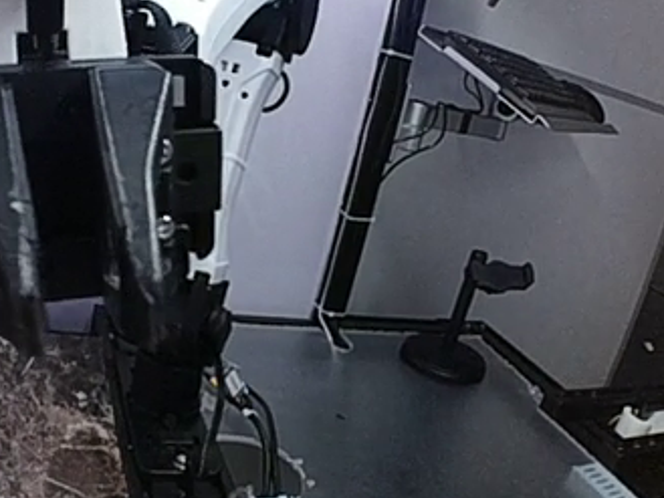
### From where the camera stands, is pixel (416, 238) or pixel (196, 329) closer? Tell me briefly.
Pixel (196, 329) is closest.

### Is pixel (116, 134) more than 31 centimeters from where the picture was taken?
No

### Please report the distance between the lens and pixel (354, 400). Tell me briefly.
Its depth is about 72.9 centimeters.

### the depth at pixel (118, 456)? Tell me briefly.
The camera is 53.7 centimeters from pixel (118, 456).

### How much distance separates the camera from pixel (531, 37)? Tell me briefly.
About 107.1 centimeters.

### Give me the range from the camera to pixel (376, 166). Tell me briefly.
The depth is 82.8 centimeters.

